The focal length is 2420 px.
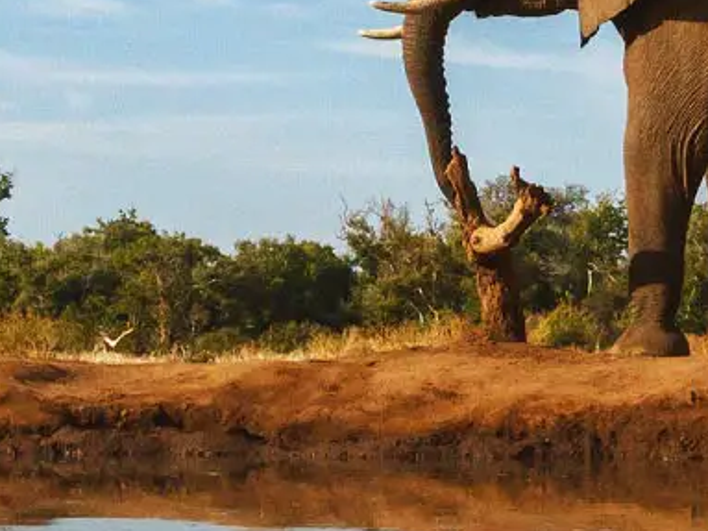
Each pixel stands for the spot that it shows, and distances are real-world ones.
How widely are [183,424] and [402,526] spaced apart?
13.6 feet

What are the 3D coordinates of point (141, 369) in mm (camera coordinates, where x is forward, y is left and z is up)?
(15798, 1387, -675)

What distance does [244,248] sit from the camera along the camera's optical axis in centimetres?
2778

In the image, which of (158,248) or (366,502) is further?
(158,248)

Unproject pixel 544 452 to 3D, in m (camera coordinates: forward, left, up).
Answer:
(14.31, -1.12, -1.10)

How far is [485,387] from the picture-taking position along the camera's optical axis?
1466 cm

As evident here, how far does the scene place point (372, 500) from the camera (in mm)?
12151

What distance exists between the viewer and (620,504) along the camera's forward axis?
11761 millimetres

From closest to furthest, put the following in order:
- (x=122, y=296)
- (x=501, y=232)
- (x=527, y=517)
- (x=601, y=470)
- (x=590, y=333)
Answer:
1. (x=527, y=517)
2. (x=601, y=470)
3. (x=501, y=232)
4. (x=590, y=333)
5. (x=122, y=296)

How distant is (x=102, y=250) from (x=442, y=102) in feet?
41.3

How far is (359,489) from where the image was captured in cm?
1275

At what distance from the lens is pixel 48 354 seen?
1980 cm

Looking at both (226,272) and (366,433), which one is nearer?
(366,433)

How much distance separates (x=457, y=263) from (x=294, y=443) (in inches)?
457

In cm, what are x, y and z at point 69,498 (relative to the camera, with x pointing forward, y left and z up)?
(1238, 145, -119)

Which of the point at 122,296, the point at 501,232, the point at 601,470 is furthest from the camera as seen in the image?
the point at 122,296

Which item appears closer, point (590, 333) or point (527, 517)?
point (527, 517)

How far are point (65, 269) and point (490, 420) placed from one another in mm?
13657

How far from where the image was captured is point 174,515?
1154cm

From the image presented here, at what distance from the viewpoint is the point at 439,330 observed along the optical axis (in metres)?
20.1

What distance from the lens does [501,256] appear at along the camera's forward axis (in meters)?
16.7

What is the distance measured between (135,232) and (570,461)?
16.1 metres

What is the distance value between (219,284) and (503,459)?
41.6 feet
